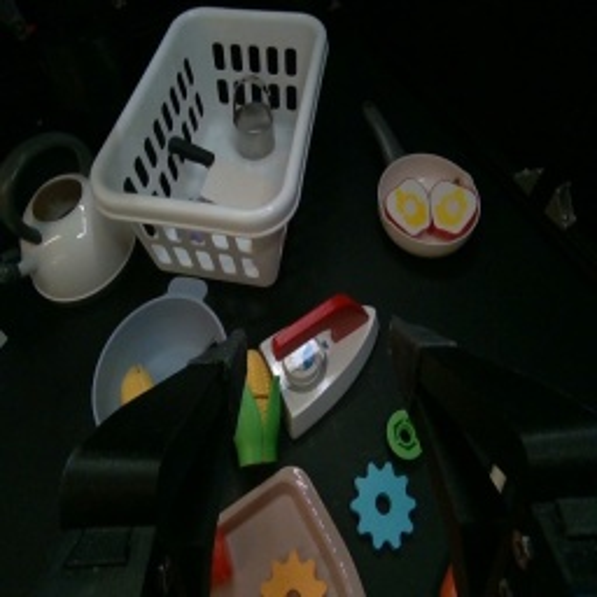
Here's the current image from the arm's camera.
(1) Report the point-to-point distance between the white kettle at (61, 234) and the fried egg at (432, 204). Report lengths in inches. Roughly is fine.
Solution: Approx. 16 inches
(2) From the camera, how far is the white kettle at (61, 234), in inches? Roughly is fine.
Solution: Approx. 15 inches
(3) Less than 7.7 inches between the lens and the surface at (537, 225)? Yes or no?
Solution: No
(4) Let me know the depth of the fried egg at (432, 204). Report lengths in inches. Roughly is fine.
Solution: Approx. 17 inches
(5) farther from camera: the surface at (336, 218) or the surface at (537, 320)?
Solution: The surface at (336, 218)
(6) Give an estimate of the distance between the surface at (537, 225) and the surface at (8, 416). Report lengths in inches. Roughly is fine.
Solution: Approx. 24 inches
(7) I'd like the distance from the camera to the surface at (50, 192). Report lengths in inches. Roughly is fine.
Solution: Approx. 16 inches
